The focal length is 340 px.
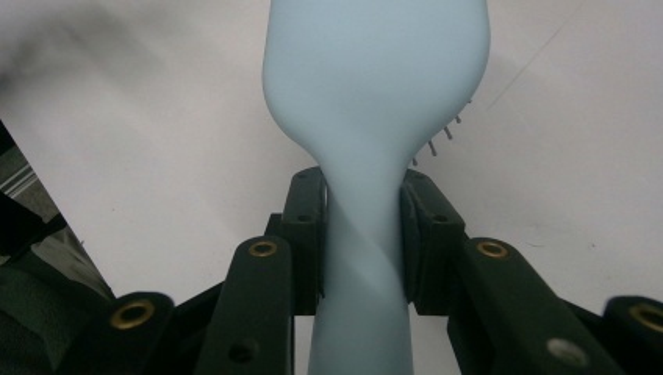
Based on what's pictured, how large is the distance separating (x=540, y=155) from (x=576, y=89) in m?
0.049

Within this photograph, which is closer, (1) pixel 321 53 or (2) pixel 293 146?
(1) pixel 321 53

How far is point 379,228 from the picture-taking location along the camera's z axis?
0.264 ft

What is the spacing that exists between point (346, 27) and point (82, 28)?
1.015 feet

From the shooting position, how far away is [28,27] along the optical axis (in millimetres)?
297

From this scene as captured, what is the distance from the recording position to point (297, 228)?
69 mm

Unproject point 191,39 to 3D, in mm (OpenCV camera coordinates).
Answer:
(-105, -112, 256)

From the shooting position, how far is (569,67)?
193 millimetres

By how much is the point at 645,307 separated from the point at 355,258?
0.052m

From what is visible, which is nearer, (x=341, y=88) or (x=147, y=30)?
(x=341, y=88)

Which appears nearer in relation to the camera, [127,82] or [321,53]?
[321,53]

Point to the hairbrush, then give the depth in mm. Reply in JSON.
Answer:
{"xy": [368, 235], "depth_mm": 80}

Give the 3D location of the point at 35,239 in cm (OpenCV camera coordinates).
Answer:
(-37.3, 6.6, 42.5)

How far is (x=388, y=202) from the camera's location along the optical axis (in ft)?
0.268

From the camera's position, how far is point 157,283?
17.7cm

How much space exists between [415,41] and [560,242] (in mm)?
127

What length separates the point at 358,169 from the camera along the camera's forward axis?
0.081m

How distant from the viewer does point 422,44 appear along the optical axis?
8.0 centimetres
